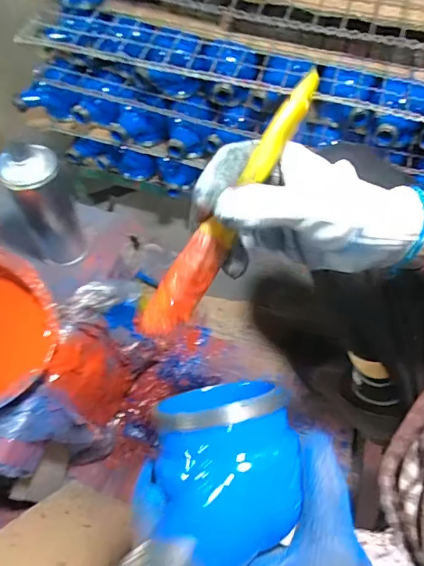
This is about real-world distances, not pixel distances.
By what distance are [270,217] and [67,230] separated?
0.422 m

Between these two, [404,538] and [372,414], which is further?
[372,414]

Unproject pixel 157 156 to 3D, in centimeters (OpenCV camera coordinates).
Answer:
(-10.1, -23.4, 79.3)

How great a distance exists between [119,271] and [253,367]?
32.1cm

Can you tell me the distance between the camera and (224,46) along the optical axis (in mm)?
664

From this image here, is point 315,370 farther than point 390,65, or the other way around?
point 315,370

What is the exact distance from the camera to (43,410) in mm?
493

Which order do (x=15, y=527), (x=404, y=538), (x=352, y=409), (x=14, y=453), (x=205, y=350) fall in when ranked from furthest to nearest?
1. (x=205, y=350)
2. (x=352, y=409)
3. (x=15, y=527)
4. (x=14, y=453)
5. (x=404, y=538)

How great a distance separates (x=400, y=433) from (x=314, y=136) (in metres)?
0.490

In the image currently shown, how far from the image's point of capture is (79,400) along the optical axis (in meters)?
0.547

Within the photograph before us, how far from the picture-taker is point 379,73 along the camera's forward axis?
2.081ft

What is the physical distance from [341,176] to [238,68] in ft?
1.489

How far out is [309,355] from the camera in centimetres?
76.6

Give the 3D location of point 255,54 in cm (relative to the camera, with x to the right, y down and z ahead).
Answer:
(6.7, -34.8, 65.0)

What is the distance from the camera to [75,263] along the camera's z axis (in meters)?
0.601

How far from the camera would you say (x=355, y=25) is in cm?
58.4

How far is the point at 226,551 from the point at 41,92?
80.4 cm

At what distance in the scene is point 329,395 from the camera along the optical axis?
725mm

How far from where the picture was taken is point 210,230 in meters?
0.239

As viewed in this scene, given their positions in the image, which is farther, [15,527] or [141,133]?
[141,133]

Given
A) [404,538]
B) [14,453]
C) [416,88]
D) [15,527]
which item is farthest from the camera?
[416,88]

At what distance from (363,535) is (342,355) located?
0.388 metres

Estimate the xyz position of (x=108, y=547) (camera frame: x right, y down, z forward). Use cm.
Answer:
(-13.6, 35.0, 53.5)
